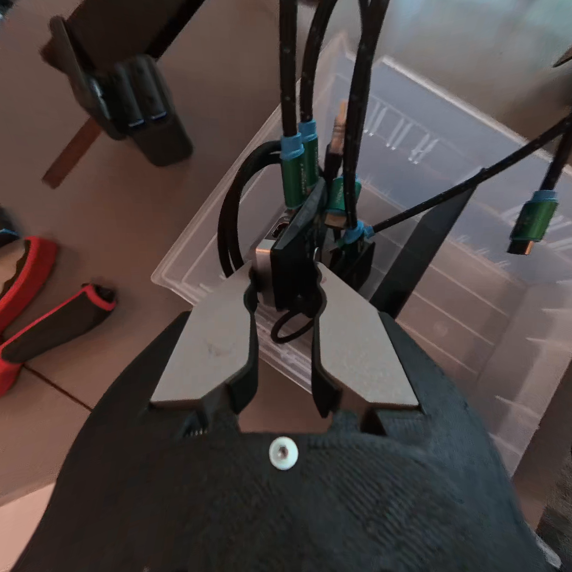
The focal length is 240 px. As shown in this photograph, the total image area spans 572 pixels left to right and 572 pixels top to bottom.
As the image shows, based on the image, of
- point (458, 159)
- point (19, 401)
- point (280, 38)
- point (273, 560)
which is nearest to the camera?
point (273, 560)

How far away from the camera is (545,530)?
0.84m

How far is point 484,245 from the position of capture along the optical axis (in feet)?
0.79

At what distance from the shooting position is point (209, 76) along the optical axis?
273mm

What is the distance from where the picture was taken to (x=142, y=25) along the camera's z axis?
10.96 inches

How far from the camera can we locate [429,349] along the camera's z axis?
24.2cm

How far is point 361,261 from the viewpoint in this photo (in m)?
0.18

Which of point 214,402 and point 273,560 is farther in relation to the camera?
point 214,402

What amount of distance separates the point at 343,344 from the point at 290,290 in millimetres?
49

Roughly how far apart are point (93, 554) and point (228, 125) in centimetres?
32.0

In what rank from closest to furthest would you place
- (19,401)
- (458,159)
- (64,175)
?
1. (458,159)
2. (19,401)
3. (64,175)

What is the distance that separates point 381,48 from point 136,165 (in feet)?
1.03

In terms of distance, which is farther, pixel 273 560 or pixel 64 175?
pixel 64 175

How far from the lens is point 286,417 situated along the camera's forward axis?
0.23 meters

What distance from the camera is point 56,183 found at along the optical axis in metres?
0.25

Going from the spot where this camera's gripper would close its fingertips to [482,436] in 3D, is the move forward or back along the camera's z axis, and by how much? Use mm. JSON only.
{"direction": "back", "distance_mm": 96}

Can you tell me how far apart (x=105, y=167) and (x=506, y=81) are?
18.32 inches

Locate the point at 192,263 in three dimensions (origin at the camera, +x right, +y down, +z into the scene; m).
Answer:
(-0.065, -0.016, 0.168)

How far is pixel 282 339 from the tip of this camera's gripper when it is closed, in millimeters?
74

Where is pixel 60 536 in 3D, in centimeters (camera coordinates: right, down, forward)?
(-4.0, 4.4, 4.2)

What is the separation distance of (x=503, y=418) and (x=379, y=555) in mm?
248

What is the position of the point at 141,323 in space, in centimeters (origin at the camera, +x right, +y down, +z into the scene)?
(-14.4, 3.8, 23.9)

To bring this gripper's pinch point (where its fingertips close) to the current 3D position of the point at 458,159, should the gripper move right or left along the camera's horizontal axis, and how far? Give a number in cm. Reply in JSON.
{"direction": "right", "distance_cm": 13.5}

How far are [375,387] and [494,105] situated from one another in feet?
1.25

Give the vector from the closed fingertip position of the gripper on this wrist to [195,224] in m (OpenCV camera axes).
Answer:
(-0.056, -0.024, -0.004)

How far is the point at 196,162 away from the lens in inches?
10.29

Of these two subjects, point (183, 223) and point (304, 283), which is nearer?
point (304, 283)
